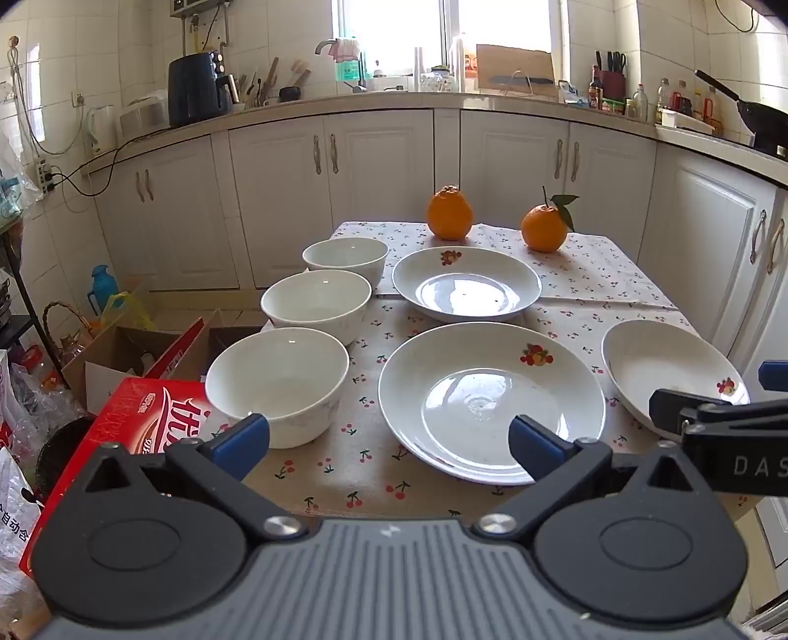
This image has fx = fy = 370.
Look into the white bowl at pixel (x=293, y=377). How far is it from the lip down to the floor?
about 4.4 cm

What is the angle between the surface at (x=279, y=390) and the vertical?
about 45°

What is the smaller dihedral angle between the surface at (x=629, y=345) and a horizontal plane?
about 41°

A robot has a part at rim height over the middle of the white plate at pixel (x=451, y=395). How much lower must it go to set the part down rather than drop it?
about 2.7 cm

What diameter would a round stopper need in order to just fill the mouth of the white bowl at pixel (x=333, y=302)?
about 10.5 cm

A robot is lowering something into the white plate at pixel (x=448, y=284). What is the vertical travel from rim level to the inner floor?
about 2.8 cm

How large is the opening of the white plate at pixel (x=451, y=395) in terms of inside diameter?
about 17.0 cm

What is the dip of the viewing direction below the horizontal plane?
about 33°

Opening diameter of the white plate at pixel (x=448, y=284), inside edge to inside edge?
about 17.2 cm

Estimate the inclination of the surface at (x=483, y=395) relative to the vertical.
about 89°

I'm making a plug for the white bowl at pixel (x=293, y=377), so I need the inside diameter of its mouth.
about 10.2 cm

